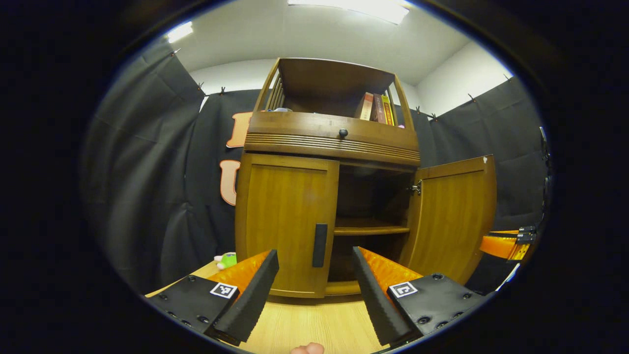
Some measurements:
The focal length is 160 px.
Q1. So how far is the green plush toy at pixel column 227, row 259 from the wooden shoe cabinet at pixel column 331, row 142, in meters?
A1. roughly 0.708 meters

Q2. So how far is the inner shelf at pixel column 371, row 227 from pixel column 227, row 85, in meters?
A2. roughly 2.025 meters

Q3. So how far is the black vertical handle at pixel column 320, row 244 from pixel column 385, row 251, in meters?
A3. roughly 0.370 meters

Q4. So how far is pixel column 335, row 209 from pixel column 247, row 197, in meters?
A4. roughly 0.238 meters

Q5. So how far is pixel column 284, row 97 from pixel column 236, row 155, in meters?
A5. roughly 0.503 meters

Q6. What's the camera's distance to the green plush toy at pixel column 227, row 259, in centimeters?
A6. roughly 55.3 centimeters

